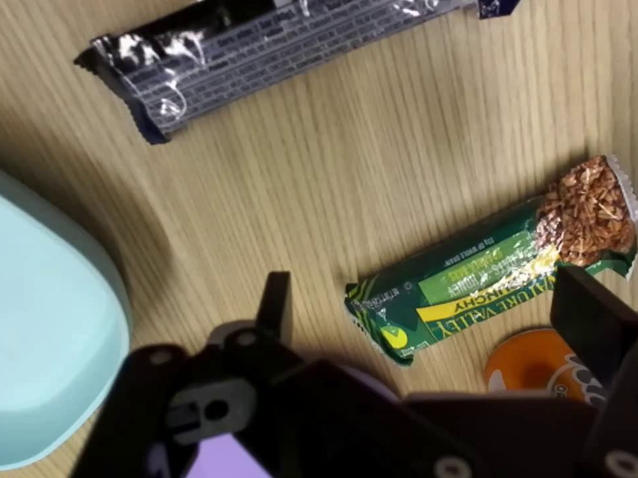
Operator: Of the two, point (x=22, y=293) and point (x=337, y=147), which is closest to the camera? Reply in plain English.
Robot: Of point (x=22, y=293) and point (x=337, y=147), the shallower in depth is point (x=337, y=147).
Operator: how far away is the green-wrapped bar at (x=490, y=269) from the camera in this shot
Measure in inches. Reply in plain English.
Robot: From the lens, the green-wrapped bar at (x=490, y=269) is about 8.4 in away.
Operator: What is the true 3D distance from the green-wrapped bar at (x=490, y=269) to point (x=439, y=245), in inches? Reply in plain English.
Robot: As the crow flies, the green-wrapped bar at (x=490, y=269) to point (x=439, y=245) is 1.0 in.
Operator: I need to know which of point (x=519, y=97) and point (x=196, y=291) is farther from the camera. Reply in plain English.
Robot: From the camera's viewpoint, the farther of point (x=519, y=97) and point (x=196, y=291) is point (x=196, y=291).
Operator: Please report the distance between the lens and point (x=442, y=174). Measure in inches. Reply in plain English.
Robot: Point (x=442, y=174) lies at roughly 8.5 in from the camera.
